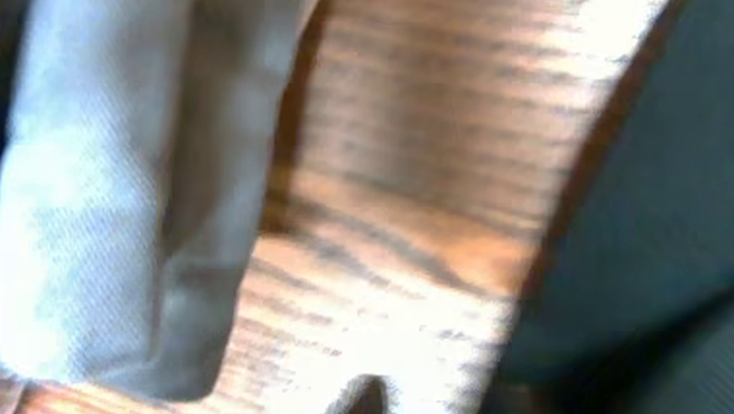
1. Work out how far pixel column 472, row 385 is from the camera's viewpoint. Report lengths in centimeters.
12.2 centimeters
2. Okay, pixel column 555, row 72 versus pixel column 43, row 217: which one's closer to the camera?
pixel column 43, row 217
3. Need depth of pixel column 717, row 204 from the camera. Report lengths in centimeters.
10.1 centimeters
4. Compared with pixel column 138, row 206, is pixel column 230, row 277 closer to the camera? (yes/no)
no
